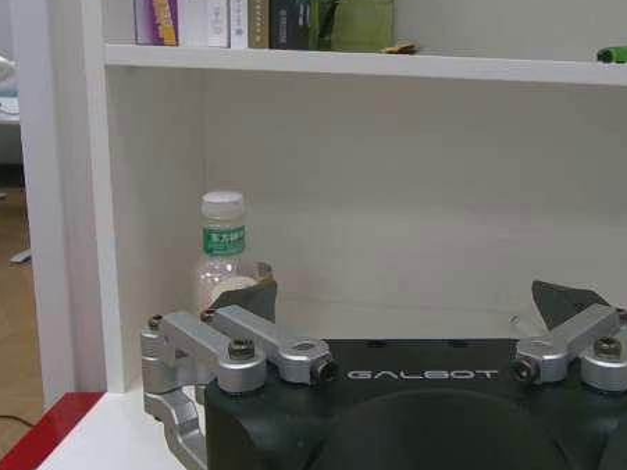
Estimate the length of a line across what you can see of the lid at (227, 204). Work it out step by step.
Real size ~ 3.9 cm
Edges: (202, 204), (243, 204)
Size in the image = 243 - 202 = 41 px
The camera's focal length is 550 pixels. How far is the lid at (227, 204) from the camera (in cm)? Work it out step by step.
Depth = focal length * real size / size in the image = 550 * 3.9 / 41 = 52.3 cm
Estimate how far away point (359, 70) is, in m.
0.47
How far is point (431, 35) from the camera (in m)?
0.70
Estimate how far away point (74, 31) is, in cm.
72.9
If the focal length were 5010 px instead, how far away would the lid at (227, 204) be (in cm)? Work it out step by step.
Depth = focal length * real size / size in the image = 5010 * 3.9 / 41 = 476.6 cm
